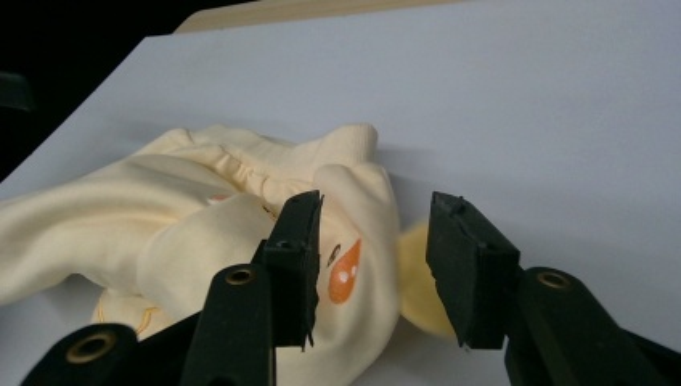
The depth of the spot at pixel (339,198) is 16 cm.
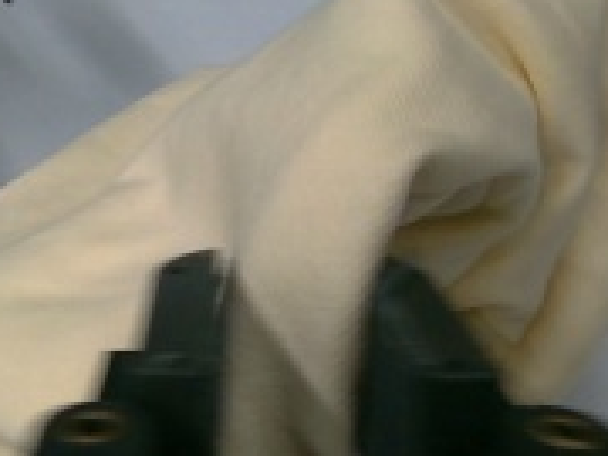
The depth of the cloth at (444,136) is 9 cm.
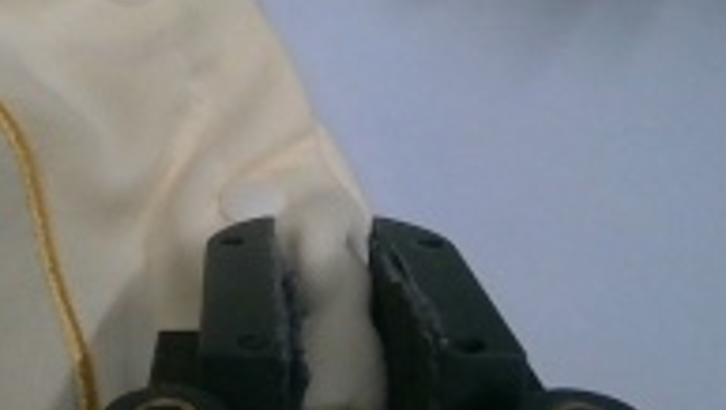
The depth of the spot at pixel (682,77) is 17 cm.
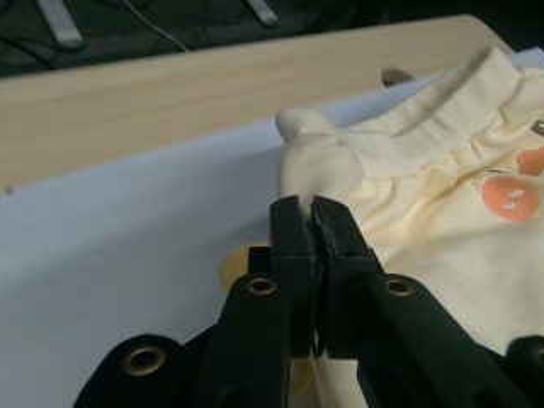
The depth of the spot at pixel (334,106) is 30 cm.
